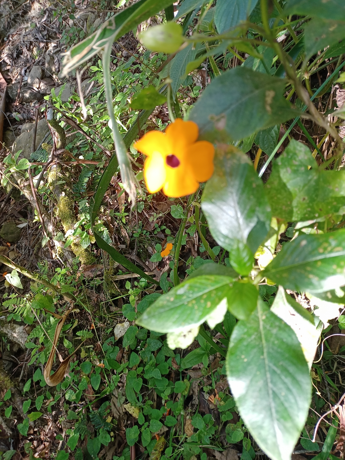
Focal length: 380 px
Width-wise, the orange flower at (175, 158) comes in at 1.7 in.
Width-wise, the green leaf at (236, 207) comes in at 1.4 in.
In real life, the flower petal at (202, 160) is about 0.9 in long.
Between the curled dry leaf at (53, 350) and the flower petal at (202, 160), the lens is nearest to the flower petal.
